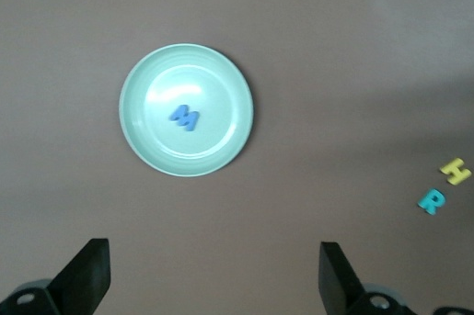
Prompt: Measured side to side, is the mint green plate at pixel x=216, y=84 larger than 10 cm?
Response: Yes.

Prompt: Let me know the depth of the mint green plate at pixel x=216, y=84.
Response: 54.3 cm.

